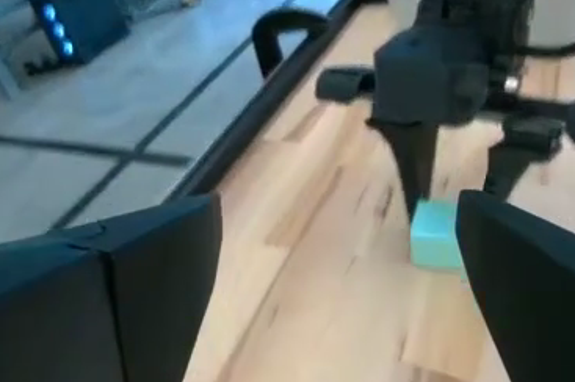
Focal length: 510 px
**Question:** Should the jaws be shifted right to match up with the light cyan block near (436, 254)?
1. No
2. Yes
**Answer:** 2

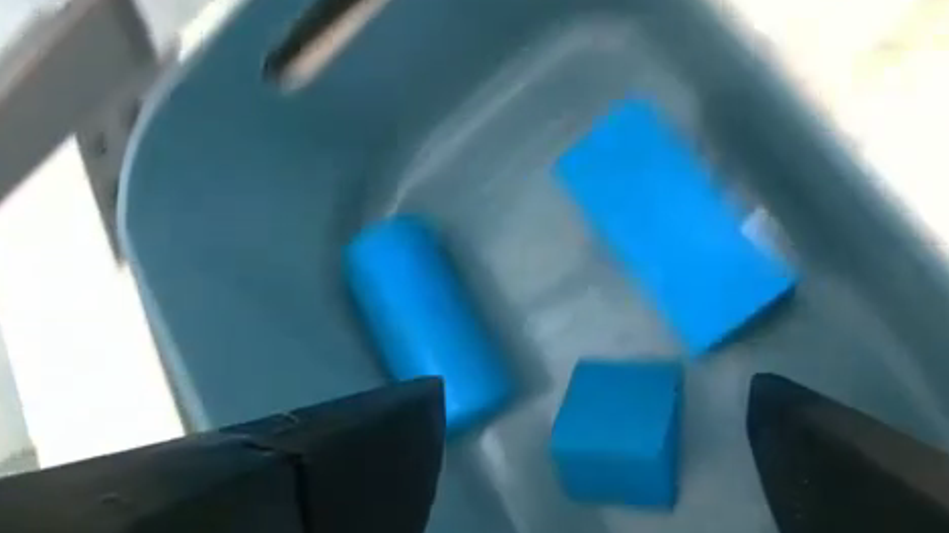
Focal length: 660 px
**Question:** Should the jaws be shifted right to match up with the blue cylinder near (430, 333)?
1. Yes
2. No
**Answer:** 2

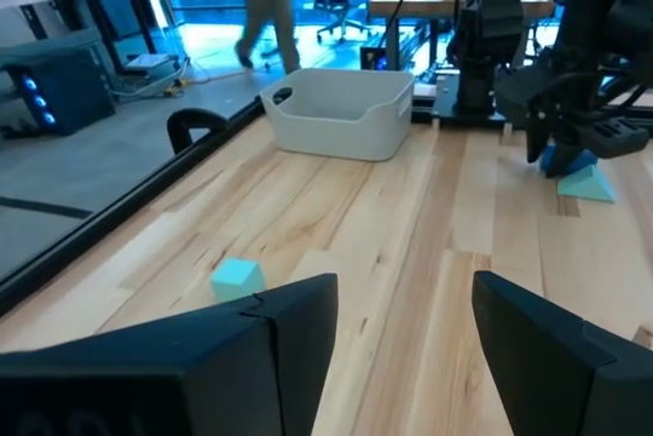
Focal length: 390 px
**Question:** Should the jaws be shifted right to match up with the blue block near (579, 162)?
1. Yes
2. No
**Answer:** 1

